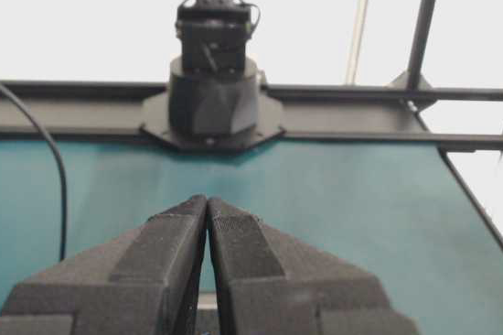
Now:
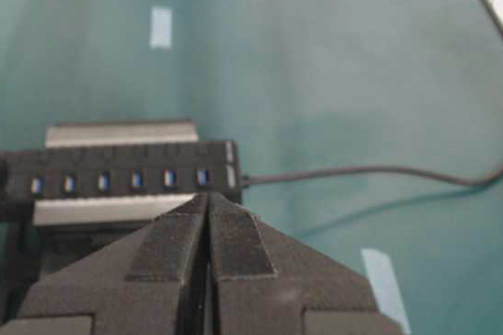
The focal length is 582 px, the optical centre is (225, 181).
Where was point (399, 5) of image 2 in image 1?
[401, 206]
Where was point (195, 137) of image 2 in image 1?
hidden
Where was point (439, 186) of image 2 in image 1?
out of view
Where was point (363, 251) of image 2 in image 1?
out of view
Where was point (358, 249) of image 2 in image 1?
out of view
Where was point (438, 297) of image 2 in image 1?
out of view
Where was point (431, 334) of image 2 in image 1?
out of view
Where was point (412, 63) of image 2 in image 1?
[415, 255]
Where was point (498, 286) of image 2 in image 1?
out of view
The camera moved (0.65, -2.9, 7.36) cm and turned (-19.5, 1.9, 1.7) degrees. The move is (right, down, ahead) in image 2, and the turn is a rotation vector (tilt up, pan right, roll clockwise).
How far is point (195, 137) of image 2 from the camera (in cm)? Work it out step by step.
In image 1: hidden, so can't triangulate
Estimated depth ≈ 40.3 cm
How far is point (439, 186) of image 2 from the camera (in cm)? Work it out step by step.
In image 1: out of view, so can't triangulate
Estimated depth ≈ 44.4 cm
